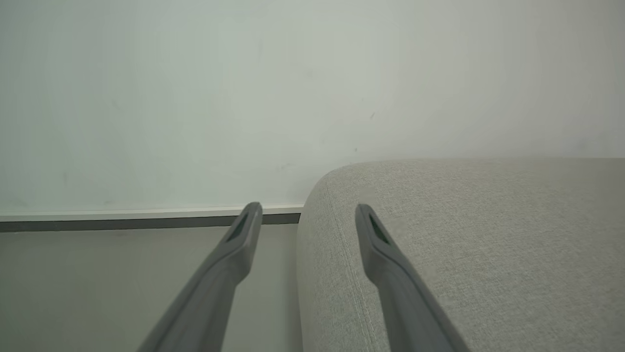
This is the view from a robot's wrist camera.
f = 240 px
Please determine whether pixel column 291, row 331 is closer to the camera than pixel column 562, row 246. no
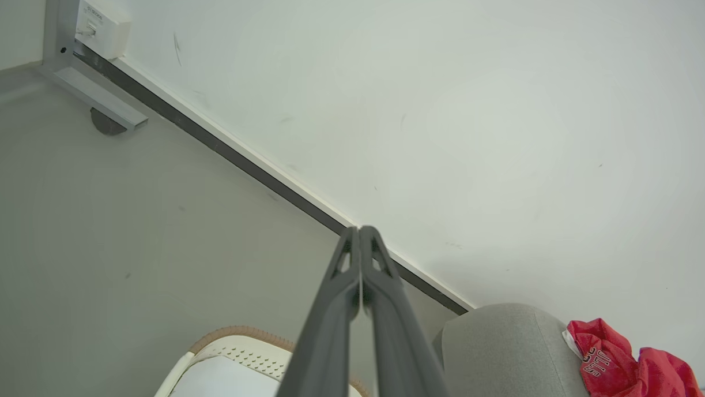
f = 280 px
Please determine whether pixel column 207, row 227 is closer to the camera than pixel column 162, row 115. yes
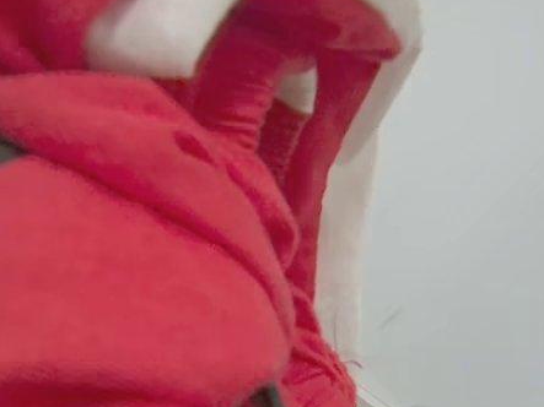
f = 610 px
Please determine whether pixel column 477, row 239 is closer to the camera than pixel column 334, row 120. no
